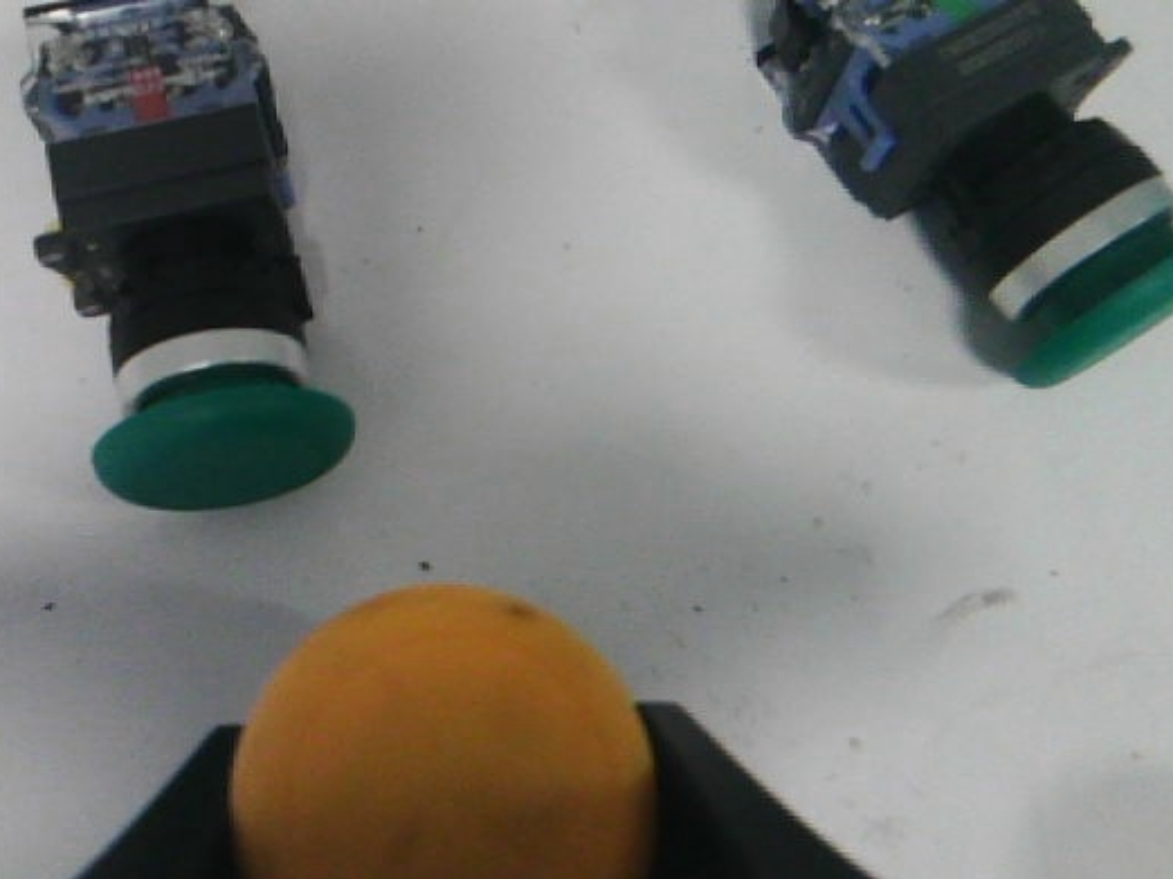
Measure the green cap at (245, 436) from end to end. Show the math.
True size ≈ 3.7 cm
Edge pixels: (92, 457), (353, 422)
Size in pixels = √((353 - 92)² + (457 - 422)²) = 263 px
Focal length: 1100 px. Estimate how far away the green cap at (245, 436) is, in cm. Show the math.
Distance = focal length · true size / size in pixels = 1100 · 3.7 / 263 = 15.5 cm
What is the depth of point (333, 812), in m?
0.092
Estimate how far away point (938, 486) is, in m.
0.188
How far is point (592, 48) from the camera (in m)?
0.202
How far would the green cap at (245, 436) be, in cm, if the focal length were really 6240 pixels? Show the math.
Distance = focal length · true size / size in pixels = 6240 · 3.7 / 263 = 87.8 cm
